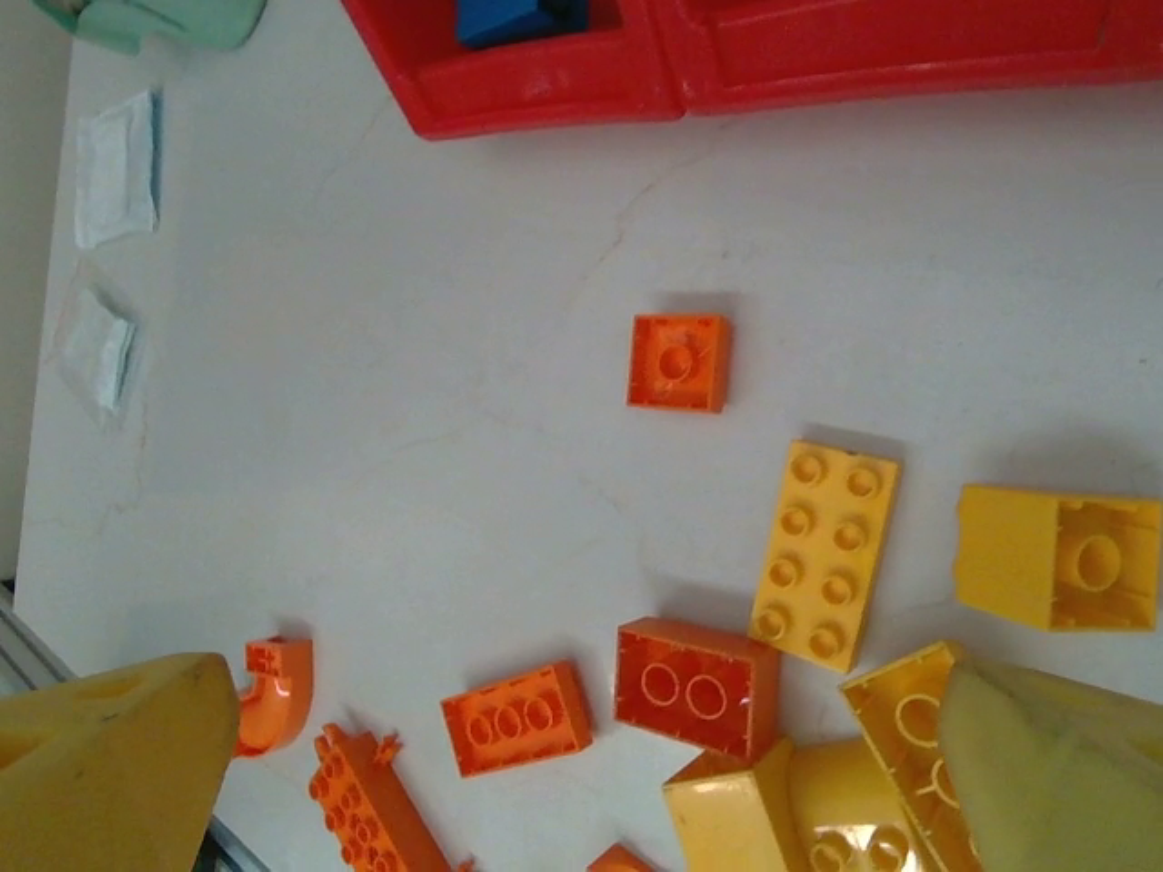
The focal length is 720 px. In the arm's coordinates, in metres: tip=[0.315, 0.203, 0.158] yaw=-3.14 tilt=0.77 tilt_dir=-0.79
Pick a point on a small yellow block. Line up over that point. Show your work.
Small yellow block: pixel (829, 527)
Going straight down, the gripper lands at: (848, 574)
Error right in the image: about -0.006 m
Error up in the image: about 0.013 m
Image right, in the arm's axes = (cos(yaw), sin(yaw)) = (cos(-3.14), sin(-3.14)) = (-1.000, -0.002)
Image up, in the arm's axes = (-sin(yaw), cos(yaw)) = (0.002, -1.000)
Move = error right * image right + error up * image up = -0.006 * (-1.000, -0.002) + 0.013 * (0.002, -1.000) = (0.006, -0.013) m
Goal = tip + move = (0.315, 0.203) + (0.006, -0.013) = (0.321, 0.190) m
Length of the move = sqrt(0.006^2 + (-0.013)^2) = 0.014 m
Already lined up (within 0.02 m)? 0.014 < 0.02, so yes
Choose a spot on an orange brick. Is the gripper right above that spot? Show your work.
Orange brick: pixel (696, 685)
Going straight down, the gripper lands at: (848, 574)
Error right in the image: about -0.044 m
Error up in the image: about -0.038 m
Image right, in the arm's axes = (cos(yaw), sin(yaw)) = (cos(-3.14), sin(-3.14)) = (-1.000, -0.002)
Image up, in the arm's axes = (-sin(yaw), cos(yaw)) = (0.002, -1.000)
Move = error right * image right + error up * image up = -0.044 * (-1.000, -0.002) + (-0.038) * (0.002, -1.000) = (0.044, 0.038) m
Goal = tip + move = (0.315, 0.203) + (0.044, 0.038) = (0.359, 0.241) m
Length of the move = sqrt(0.044^2 + 0.038^2) = 0.058 m
Lined up (within 0.02 m)? 0.058 >= 0.02, so no
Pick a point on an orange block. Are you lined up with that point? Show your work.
Orange block: pixel (527, 718)
Going straight down, the gripper lands at: (848, 574)
Error right in the image: about -0.117 m
Error up in the image: about -0.065 m
Image right, in the arm's axes = (cos(yaw), sin(yaw)) = (cos(-3.14), sin(-3.14)) = (-1.000, -0.002)
Image up, in the arm's axes = (-sin(yaw), cos(yaw)) = (0.002, -1.000)
Move = error right * image right + error up * image up = -0.117 * (-1.000, -0.002) + (-0.065) * (0.002, -1.000) = (0.117, 0.065) m
Goal = tip + move = (0.315, 0.203) + (0.117, 0.065) = (0.432, 0.268) m
Length of the move = sqrt(0.117^2 + 0.065^2) = 0.134 m
Lined up (within 0.02 m)? 0.134 >= 0.02, so no
